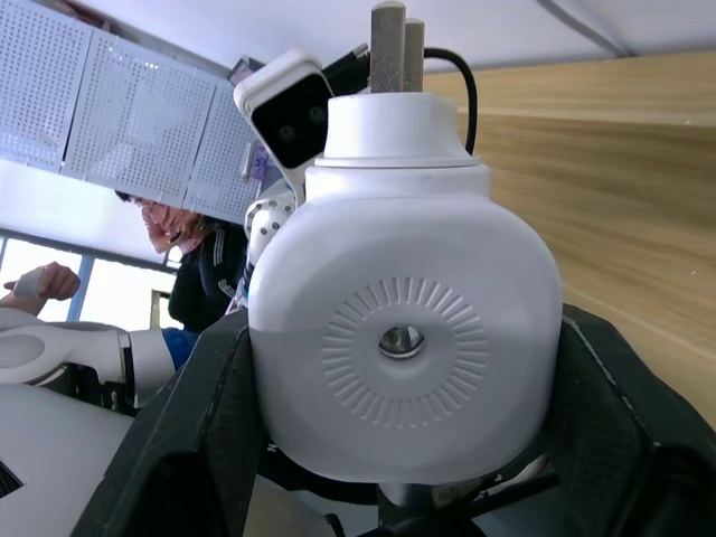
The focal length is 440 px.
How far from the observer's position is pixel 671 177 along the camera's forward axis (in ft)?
0.987

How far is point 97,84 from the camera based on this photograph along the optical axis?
1.303 metres

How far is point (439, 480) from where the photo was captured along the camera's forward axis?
84mm

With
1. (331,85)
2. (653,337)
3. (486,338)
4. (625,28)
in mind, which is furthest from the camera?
(625,28)

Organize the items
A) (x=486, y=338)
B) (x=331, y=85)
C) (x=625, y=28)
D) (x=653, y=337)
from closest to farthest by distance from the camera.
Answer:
(x=486, y=338) → (x=331, y=85) → (x=653, y=337) → (x=625, y=28)

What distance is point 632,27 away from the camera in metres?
0.345

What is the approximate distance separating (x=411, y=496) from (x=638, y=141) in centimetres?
37.1

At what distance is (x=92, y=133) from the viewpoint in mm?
1346

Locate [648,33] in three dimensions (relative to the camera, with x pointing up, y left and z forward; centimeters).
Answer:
(18.5, -23.1, 34.3)

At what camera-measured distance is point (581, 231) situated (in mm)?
352

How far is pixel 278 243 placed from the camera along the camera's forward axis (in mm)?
77

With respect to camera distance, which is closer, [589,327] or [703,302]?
[589,327]

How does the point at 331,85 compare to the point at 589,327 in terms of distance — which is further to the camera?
the point at 331,85

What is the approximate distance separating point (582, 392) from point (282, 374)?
51 millimetres

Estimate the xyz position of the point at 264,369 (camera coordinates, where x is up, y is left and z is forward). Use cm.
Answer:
(-1.9, 1.7, 8.0)

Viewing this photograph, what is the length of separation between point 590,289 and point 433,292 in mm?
306

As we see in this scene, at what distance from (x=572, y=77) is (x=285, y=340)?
42.4cm

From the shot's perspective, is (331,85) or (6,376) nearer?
(331,85)

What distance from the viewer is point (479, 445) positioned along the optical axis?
0.082m

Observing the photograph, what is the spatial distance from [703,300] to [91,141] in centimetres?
156.5

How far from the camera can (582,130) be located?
0.374 m

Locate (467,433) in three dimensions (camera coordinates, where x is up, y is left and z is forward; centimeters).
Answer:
(-3.1, -2.0, 8.2)
